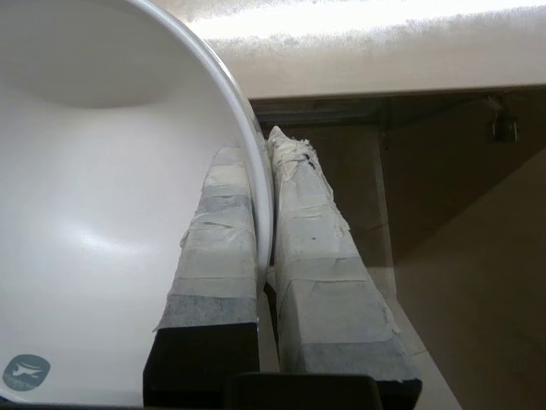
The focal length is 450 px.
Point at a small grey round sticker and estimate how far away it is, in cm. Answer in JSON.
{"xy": [25, 374], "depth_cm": 13.5}
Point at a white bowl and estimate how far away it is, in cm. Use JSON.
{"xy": [55, 108], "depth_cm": 16.0}
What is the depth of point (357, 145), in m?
1.120
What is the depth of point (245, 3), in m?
0.259
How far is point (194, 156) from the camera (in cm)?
15.9
